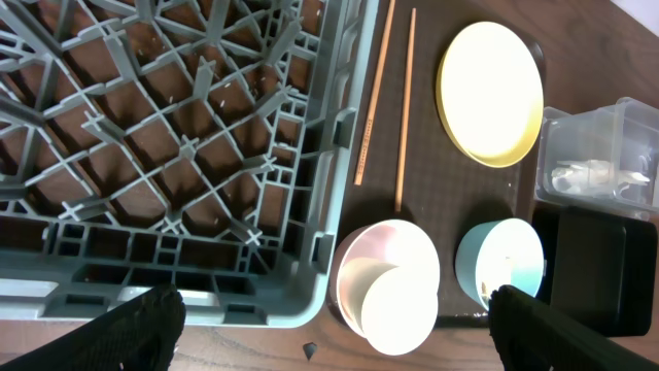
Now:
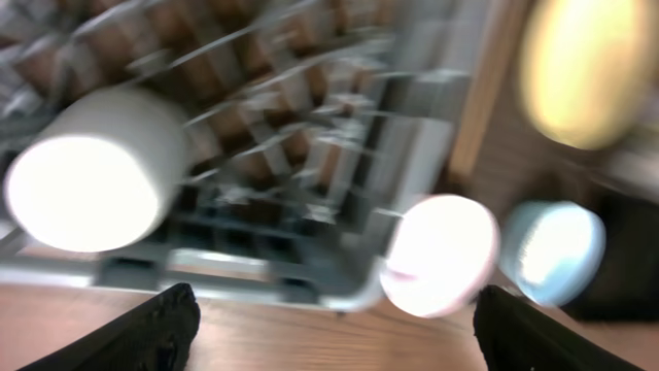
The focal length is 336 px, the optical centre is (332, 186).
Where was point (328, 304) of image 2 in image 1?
[276, 323]
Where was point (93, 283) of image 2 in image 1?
[44, 316]
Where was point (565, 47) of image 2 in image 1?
[470, 88]
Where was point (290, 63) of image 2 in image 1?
[230, 123]
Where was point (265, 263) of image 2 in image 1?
[215, 293]
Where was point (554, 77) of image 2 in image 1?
[467, 113]
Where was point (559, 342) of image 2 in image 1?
on the gripper
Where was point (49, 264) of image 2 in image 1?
[3, 301]
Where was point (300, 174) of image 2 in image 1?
[248, 217]
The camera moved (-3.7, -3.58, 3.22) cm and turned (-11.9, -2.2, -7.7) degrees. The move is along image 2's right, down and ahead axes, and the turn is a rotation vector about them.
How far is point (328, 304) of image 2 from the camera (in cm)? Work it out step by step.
In image 1: (276, 323)
Lens distortion: small
Without the rotation = (276, 323) rotated by (11.9, 2.2, 7.7) degrees = (280, 239)
Parallax in y = 239 - 304 = -65 px
Pixels from centre = 239 - 186 = 53 px
Depth = (focal length * move down - pixels from centre * move ahead) / parallax = (336 * (-3.58) - 53 * 3.22) / (-65) = (-1202.88 - 170.66) / (-65) = -1373.54 / (-65) = 21.1 cm
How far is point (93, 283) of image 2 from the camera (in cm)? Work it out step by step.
In image 1: (44, 316)
Lens distortion: small
Without the rotation = (44, 316) rotated by (11.9, 2.2, 7.7) degrees = (68, 203)
Parallax in y = 203 - 283 = -80 px
Pixels from centre = 203 - 186 = 17 px
Depth = (focal length * move down - pixels from centre * move ahead) / parallax = (336 * (-3.58) - 17 * 3.22) / (-80) = (-1202.88 - 54.74) / (-80) = -1257.62 / (-80) = 15.7 cm
